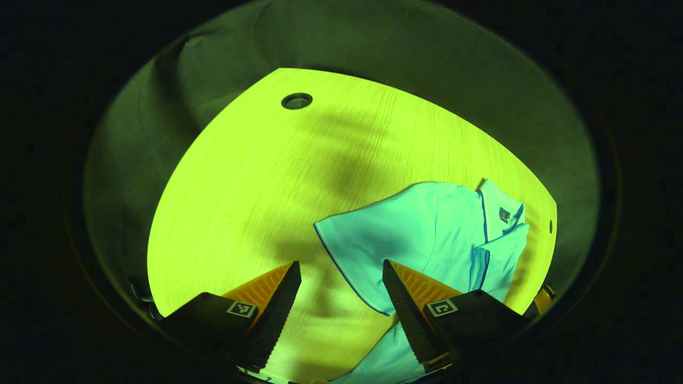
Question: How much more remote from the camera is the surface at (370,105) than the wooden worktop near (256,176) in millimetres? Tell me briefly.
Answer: 53 millimeters farther.

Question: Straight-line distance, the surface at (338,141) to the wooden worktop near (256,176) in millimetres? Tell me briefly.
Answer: About 128 millimeters apart.

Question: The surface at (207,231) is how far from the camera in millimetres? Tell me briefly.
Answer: It's 180 millimeters away.

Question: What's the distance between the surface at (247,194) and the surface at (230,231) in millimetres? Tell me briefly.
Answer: The distance is about 61 millimeters.

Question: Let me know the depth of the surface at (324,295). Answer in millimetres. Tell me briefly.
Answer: It's about 168 millimeters away.

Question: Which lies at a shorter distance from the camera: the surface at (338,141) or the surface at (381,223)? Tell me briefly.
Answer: Going with the surface at (381,223).

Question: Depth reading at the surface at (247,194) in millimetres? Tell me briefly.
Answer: About 203 millimeters.

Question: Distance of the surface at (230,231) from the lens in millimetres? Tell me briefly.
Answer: I'd say 183 millimeters.

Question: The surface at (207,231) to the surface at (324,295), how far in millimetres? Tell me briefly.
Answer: approx 183 millimeters

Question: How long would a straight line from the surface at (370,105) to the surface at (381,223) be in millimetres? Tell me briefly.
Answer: About 232 millimeters.

